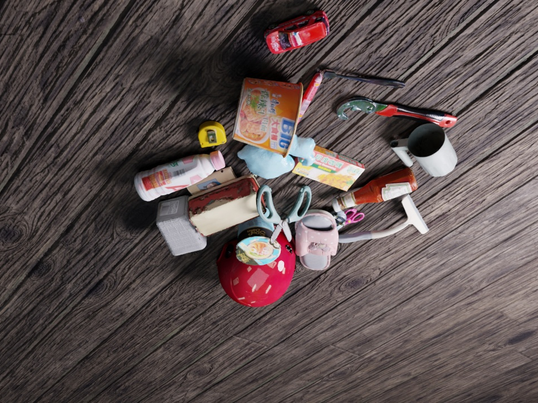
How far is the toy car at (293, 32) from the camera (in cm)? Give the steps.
Edges: (266, 44), (328, 21)
True size across the view ~ 12.0 cm
Size in pixels = sqrt((328 - 266)**2 + (44 - 21)**2) = 66 px
Focal length ~ 510 px
Depth = focal length * true size / size in pixels = 510 * 12.0 / 66 = 92.7 cm
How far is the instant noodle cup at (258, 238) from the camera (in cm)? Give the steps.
Edges: (258, 216), (258, 265)
True size across the view ~ 11.9 cm
Size in pixels = 265 - 216 = 49 px
Depth = focal length * true size / size in pixels = 510 * 11.9 / 49 = 123.9 cm
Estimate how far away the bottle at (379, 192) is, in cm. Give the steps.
Edges: (332, 206), (415, 178)
True size across the view ~ 21.1 cm
Size in pixels = sqrt((415 - 332)**2 + (206 - 178)**2) = 88 px
Depth = focal length * true size / size in pixels = 510 * 21.1 / 88 = 122.3 cm
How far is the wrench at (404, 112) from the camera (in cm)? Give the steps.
Edges: (337, 106), (456, 116)
True size across the view ~ 25.6 cm
Size in pixels = sqrt((456 - 337)**2 + (116 - 106)**2) = 119 px
Depth = focal length * true size / size in pixels = 510 * 25.6 / 119 = 109.7 cm
